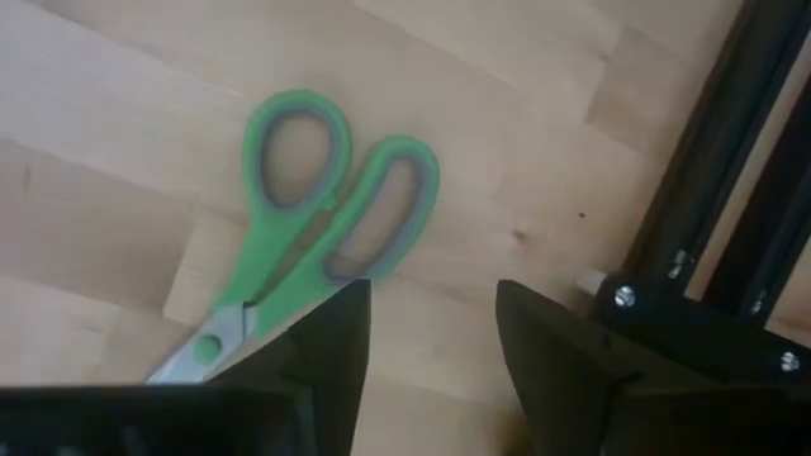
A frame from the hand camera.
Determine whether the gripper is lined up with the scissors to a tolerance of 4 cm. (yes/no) No.
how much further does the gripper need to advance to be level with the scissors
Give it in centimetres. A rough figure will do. 5
